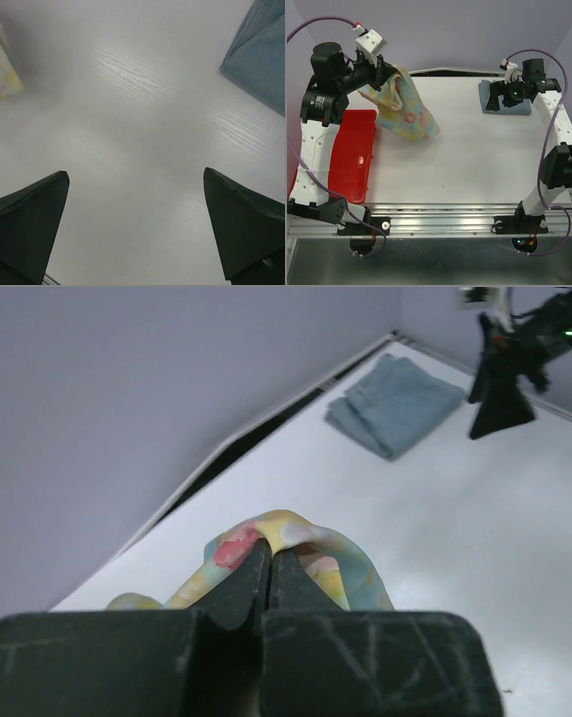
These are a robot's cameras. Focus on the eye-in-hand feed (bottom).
Wider than 10 centimeters? I mean the neatly folded denim skirt at 398,404.
Yes
